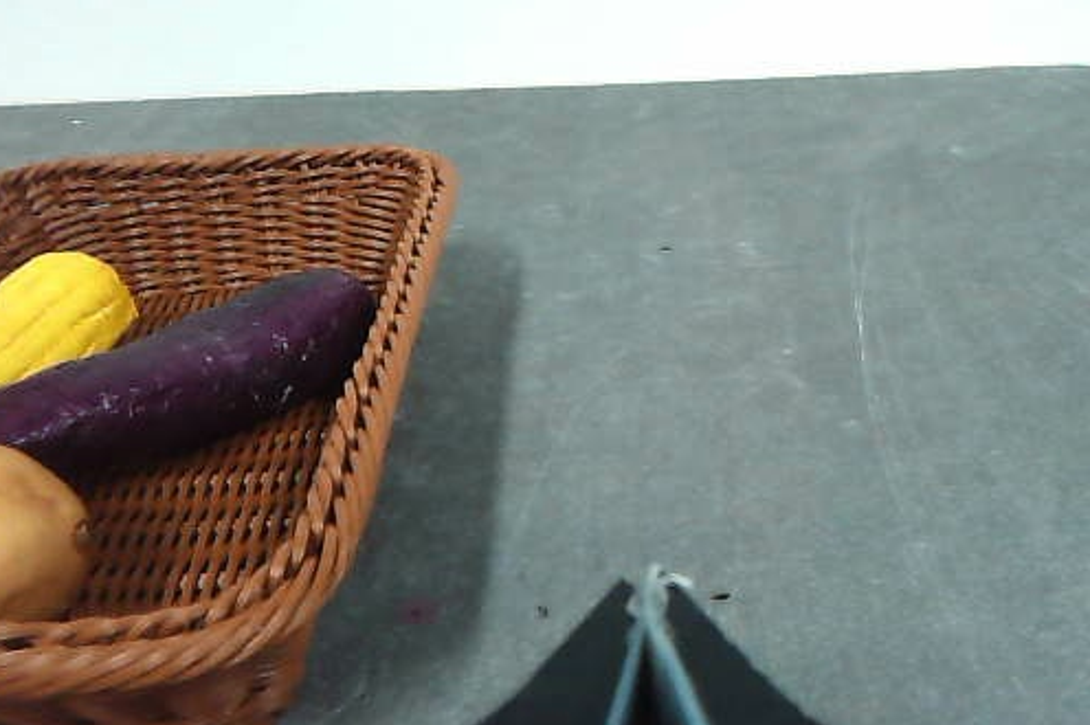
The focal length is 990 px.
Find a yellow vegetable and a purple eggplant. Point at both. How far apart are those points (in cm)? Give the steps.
Yellow vegetable: pixel (60, 308), depth ~ 34.3 cm
Purple eggplant: pixel (227, 367), depth ~ 31.8 cm
Offset in the image plane ~ 7.1 cm
Depth offset = 34.3 - 31.8 = 2.5 cm
Total distance = sqrt(offset in the image plane**2 + depth offset**2) = sqrt(7.1**2 + 2.5**2) = 7.5 cm
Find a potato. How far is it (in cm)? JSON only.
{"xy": [12, 561], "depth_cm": 23.4}
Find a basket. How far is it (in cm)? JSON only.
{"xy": [223, 543], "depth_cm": 30.4}
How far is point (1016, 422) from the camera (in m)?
0.368
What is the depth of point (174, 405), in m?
0.307
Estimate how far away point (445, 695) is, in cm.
26.9
